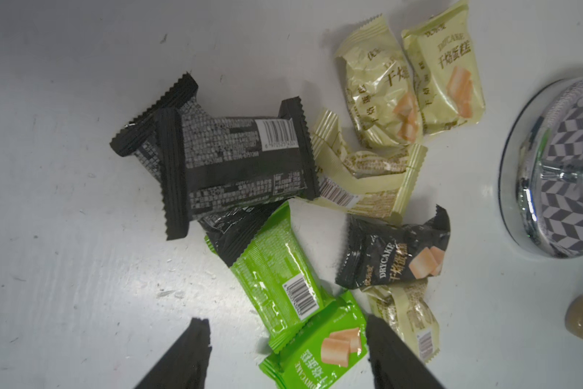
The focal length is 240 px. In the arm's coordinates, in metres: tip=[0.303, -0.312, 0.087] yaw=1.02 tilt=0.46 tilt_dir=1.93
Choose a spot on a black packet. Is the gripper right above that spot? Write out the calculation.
Black packet: pixel (390, 254)
Where the gripper would land: (241, 255)
Offset right in the image: about 0.105 m
Offset up in the image: about -0.008 m
Image right, in the arm's axes = (cos(yaw), sin(yaw)) = (cos(1.02), sin(1.02)) = (0.523, 0.852)
Image up, in the arm's axes = (-sin(yaw), cos(yaw)) = (-0.852, 0.523)
Move = offset right * image right + offset up * image up = 0.105 * (0.523, 0.852) + (-0.008) * (-0.852, 0.523) = (0.062, 0.085) m
Target = tip + move = (0.303, -0.312) + (0.062, 0.085) = (0.365, -0.227) m
Distance to move = sqrt(0.062^2 + 0.085^2) = 0.105 m
Lined up (within 0.02 m)? 0.105 >= 0.02, so no
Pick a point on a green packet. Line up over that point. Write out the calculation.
Green packet: pixel (326, 348)
Where the gripper would land: (241, 255)
Offset right in the image: about 0.062 m
Offset up in the image: about -0.076 m
Image right, in the arm's axes = (cos(yaw), sin(yaw)) = (cos(1.02), sin(1.02)) = (0.523, 0.852)
Image up, in the arm's axes = (-sin(yaw), cos(yaw)) = (-0.852, 0.523)
Move = offset right * image right + offset up * image up = 0.062 * (0.523, 0.852) + (-0.076) * (-0.852, 0.523) = (0.097, 0.013) m
Target = tip + move = (0.303, -0.312) + (0.097, 0.013) = (0.400, -0.299) m
Distance to move = sqrt(0.097^2 + 0.013^2) = 0.098 m
Lined up before the move (within 0.02 m)? 0.098 >= 0.02, so no
